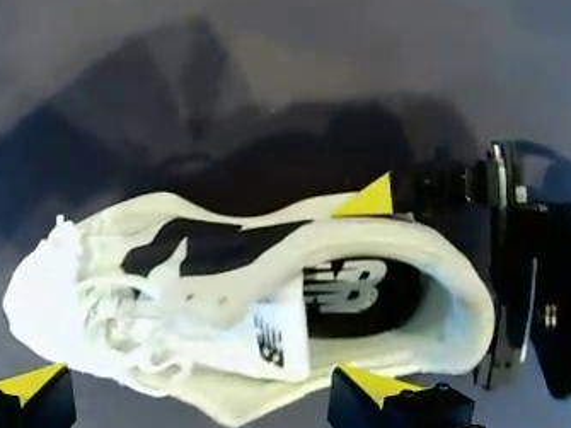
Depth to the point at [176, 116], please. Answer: Around 8.8 in.
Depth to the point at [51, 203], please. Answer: Around 8.9 in.
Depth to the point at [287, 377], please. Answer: Around 5.7 in.
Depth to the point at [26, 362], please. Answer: Around 9.6 in.
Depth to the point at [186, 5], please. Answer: Around 8.3 in.
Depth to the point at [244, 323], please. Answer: Around 5.8 in.
